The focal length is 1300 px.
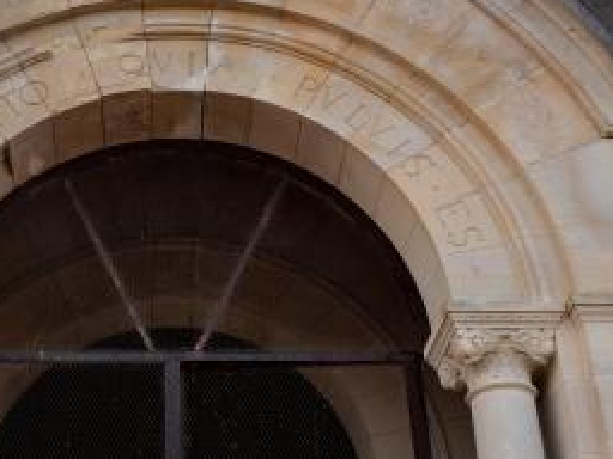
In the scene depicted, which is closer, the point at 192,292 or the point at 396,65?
the point at 396,65

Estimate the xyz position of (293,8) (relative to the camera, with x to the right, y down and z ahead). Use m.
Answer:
(-0.10, -1.62, 9.52)

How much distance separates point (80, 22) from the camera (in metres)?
9.45

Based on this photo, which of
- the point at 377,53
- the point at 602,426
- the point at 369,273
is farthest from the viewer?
the point at 369,273

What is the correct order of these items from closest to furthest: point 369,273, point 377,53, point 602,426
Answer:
point 602,426 < point 377,53 < point 369,273

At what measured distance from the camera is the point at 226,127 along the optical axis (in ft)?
32.0

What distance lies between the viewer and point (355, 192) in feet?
31.6

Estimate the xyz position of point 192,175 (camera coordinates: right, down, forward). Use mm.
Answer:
(-985, -467, 11262)

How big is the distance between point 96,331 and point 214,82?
3699mm

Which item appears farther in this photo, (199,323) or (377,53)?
(199,323)

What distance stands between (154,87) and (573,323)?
3.34 metres

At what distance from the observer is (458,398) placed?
11147mm

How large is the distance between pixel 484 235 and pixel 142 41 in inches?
112

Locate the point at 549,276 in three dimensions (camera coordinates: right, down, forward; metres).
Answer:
(1.56, 0.30, 8.63)

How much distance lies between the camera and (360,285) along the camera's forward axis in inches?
473

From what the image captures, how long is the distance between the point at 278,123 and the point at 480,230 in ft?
5.51

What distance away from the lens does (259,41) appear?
31.4ft

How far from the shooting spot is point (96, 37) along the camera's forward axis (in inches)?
372

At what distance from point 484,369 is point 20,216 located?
4.53 meters

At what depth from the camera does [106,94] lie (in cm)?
928

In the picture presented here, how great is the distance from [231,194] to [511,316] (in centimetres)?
375

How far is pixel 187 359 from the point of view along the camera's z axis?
9435 millimetres

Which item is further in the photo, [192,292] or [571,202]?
[192,292]
